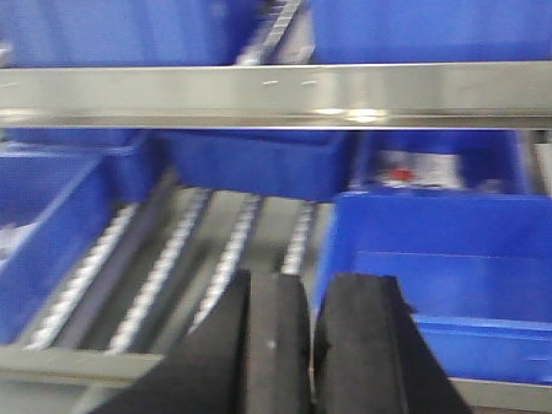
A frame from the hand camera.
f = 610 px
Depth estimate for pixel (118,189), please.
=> Depth: 1445 mm.
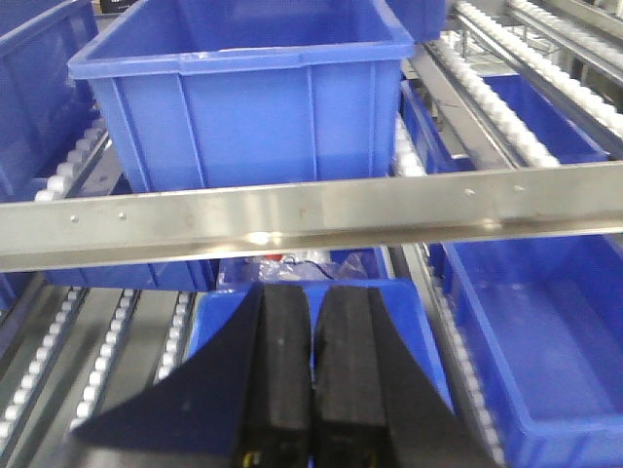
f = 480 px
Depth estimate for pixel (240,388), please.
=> Depth: 75 mm.
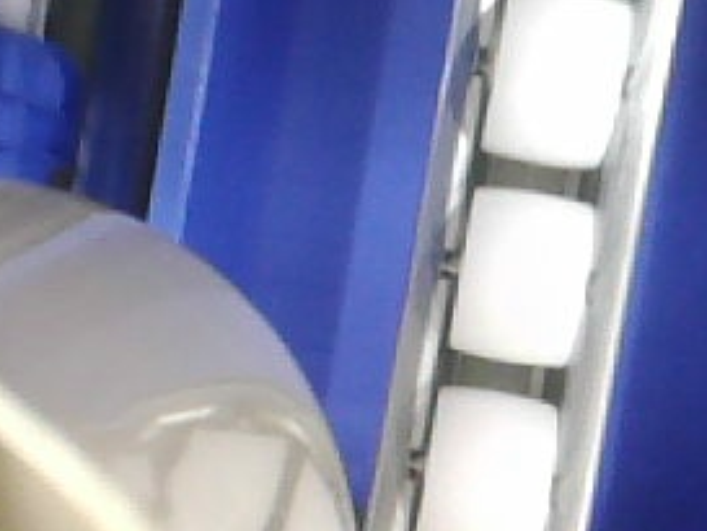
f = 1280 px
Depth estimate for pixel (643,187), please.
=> Depth: 235 mm.
